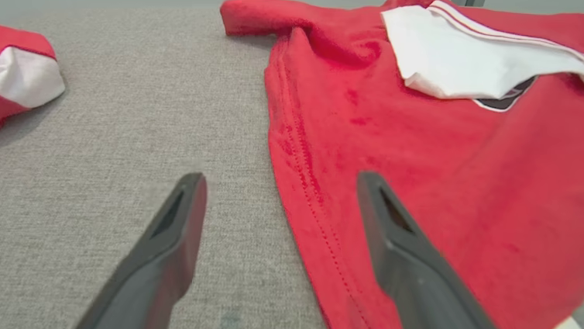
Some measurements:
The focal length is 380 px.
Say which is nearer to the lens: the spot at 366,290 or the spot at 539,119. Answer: The spot at 366,290
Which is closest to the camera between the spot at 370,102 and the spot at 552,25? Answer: The spot at 370,102
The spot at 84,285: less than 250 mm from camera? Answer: Yep
